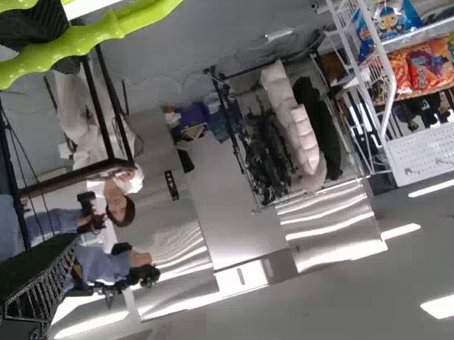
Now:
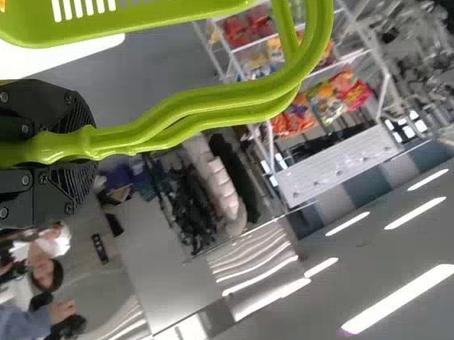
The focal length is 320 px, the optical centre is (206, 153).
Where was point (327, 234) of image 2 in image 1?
[410, 195]
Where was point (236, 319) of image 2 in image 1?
[300, 271]
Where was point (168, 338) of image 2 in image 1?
[229, 277]
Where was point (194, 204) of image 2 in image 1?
[270, 153]
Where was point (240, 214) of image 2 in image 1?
[319, 170]
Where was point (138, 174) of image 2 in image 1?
[213, 113]
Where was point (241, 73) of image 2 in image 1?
[363, 7]
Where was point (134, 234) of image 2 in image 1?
[205, 173]
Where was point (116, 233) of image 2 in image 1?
[187, 170]
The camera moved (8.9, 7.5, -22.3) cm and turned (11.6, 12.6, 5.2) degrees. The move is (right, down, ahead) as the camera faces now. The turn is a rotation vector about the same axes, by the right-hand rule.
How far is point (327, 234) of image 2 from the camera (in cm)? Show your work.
Match in image 1: (410, 195)
Lens distortion: small
Corrected for the turn = (410, 195) rotated by (-11.6, -12.6, -5.2) degrees = (333, 241)
Shift in y = 241 − 234 = 7 px, too small to triangulate
Depth ≈ 748.8 cm
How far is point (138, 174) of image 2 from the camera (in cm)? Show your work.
Match in image 1: (213, 113)
Lens distortion: small
Corrected for the turn = (213, 113) rotated by (-11.6, -12.6, -5.2) degrees = (141, 181)
Shift in y = 181 − 174 = 7 px, too small to triangulate
Depth ≈ 437.1 cm
